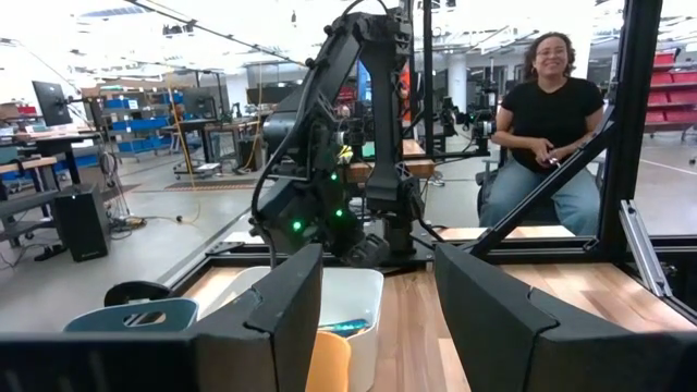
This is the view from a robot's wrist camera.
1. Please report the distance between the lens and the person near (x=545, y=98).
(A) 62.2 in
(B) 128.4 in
(A) 62.2 in
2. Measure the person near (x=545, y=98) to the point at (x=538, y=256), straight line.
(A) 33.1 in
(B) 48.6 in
(B) 48.6 in
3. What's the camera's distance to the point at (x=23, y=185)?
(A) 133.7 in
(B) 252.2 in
(A) 133.7 in
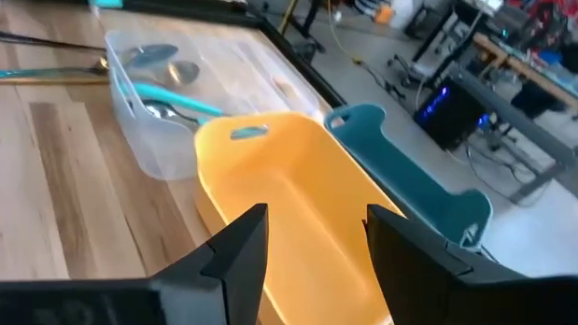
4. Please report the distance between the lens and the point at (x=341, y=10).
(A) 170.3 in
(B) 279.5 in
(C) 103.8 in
(A) 170.3 in
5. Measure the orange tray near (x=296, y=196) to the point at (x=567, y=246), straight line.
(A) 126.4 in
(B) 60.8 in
(A) 126.4 in
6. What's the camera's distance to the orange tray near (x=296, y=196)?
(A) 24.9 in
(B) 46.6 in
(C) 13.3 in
(C) 13.3 in
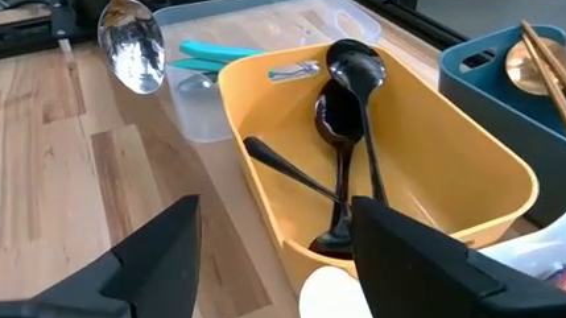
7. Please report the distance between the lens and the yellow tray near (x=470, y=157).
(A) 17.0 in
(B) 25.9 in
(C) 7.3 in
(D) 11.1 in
(D) 11.1 in
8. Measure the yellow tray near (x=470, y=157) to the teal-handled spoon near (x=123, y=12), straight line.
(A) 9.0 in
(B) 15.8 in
(A) 9.0 in
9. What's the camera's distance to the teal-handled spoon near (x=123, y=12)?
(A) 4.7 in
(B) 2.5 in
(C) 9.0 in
(C) 9.0 in
